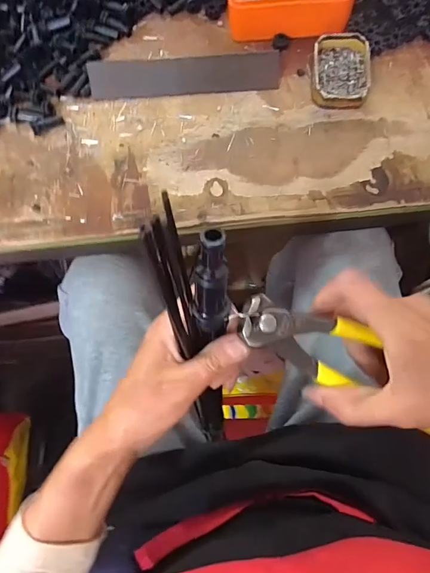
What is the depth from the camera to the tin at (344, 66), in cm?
43.2
